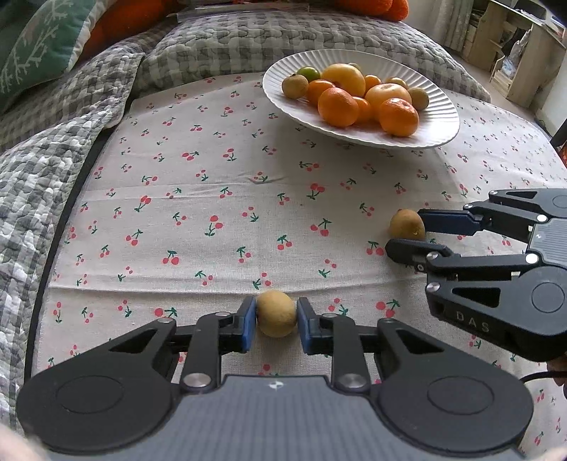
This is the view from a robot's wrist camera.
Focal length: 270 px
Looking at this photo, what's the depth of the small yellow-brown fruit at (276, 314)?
Looks like 0.140 m.
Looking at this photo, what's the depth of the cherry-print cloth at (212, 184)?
Looks like 0.221 m.
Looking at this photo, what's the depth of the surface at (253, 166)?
Looks like 0.229 m.
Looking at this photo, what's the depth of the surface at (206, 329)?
Looks like 0.089 m.
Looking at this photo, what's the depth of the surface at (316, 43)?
Looks like 0.292 m.
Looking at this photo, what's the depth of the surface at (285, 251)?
Looks like 0.187 m.
